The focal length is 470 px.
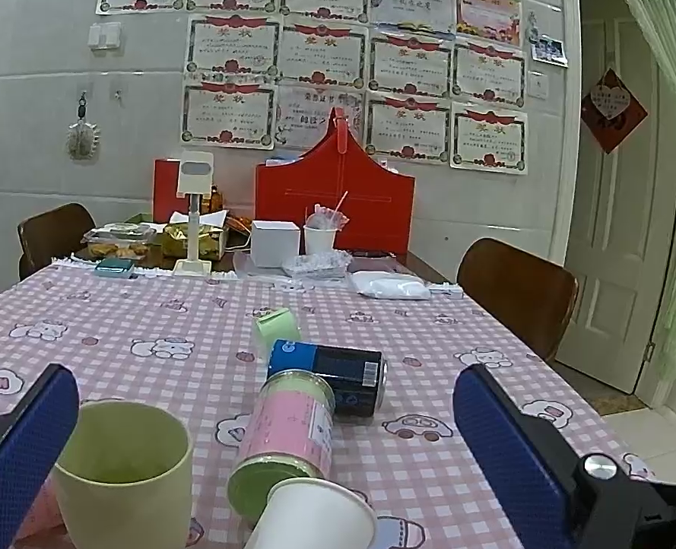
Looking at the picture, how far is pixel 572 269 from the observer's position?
2333mm

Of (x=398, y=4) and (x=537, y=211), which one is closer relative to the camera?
(x=398, y=4)

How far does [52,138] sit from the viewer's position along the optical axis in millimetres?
1224

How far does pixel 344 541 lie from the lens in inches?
9.11

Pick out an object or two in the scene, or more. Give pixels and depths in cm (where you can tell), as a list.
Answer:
- pink-and-green can (289,445): 29.6 cm
- pale green cup (123,494): 18.3 cm
- pink checked tablecloth (144,342): 56.0 cm
- dark blue can (331,365): 44.4 cm
- small green cup (277,328)

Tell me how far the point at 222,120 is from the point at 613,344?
83.91 inches

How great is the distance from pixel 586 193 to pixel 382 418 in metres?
2.227

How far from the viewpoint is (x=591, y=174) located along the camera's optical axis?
2164mm

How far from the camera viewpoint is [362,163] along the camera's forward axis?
117.1 cm

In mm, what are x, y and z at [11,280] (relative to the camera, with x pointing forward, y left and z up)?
(1321, 1102, -43)

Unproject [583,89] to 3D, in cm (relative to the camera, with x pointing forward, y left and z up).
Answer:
(210.6, -133.9, 92.6)

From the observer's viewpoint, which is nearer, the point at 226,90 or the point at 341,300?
the point at 341,300

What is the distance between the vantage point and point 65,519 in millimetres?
196

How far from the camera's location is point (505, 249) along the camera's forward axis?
107.0 centimetres

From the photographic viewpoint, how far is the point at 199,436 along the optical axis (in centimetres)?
39.4

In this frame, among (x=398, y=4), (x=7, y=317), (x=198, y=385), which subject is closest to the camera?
(x=198, y=385)

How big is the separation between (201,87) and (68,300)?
0.852m

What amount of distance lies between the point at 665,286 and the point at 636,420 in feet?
2.072
